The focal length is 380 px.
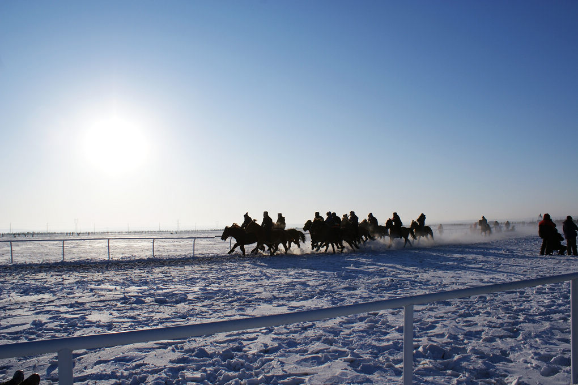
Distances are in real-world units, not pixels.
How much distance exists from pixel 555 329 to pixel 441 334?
1643 millimetres

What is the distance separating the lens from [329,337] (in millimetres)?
5117

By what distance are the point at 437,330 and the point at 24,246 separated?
37.3m

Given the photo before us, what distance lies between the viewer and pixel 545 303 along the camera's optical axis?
675cm

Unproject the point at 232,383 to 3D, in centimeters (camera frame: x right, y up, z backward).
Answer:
(-57, -191, -379)

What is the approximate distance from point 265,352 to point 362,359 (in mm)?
1175

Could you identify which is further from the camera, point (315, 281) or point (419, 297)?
point (315, 281)

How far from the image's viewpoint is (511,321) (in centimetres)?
572

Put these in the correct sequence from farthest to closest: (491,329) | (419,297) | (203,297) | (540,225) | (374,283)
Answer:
(540,225)
(374,283)
(203,297)
(491,329)
(419,297)

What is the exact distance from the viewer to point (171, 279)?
1073 centimetres

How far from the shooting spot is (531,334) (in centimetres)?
509

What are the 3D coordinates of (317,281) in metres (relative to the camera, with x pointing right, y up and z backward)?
(0.74, -2.31, -9.83)

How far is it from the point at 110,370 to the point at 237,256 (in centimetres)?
1411

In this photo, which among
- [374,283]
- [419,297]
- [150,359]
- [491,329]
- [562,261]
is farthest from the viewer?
[562,261]

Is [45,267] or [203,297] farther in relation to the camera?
[45,267]

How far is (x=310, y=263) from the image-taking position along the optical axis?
14.7 meters

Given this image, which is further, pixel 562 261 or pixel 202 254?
pixel 202 254

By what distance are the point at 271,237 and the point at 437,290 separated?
1194cm

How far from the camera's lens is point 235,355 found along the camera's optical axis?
4.55 metres

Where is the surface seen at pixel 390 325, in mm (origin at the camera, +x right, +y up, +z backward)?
(1511, -1985, -5668)

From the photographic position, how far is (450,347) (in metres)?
4.60

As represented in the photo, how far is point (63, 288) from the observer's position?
938 centimetres

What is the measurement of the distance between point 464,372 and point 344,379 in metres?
1.27
